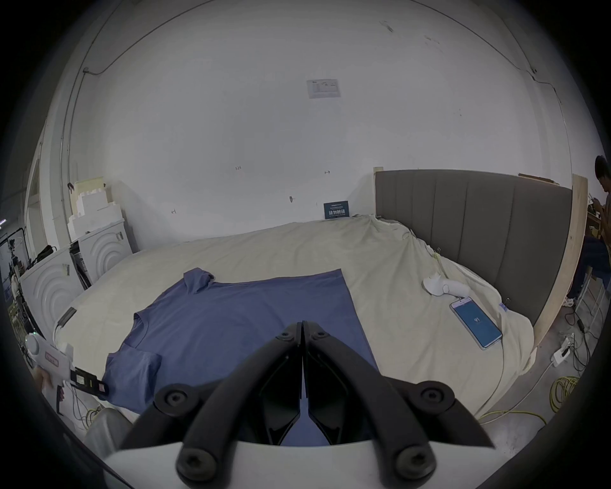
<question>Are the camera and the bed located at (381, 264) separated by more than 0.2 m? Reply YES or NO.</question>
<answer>YES</answer>
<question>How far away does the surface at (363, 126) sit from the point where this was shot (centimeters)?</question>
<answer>105.9 cm</answer>
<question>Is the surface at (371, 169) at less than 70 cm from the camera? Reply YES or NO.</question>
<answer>NO</answer>
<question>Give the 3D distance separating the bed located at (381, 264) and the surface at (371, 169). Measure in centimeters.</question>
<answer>90.1 cm</answer>
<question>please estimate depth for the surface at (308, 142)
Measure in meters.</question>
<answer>1.102 m</answer>
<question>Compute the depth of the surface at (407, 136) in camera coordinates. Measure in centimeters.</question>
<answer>107.6 cm</answer>
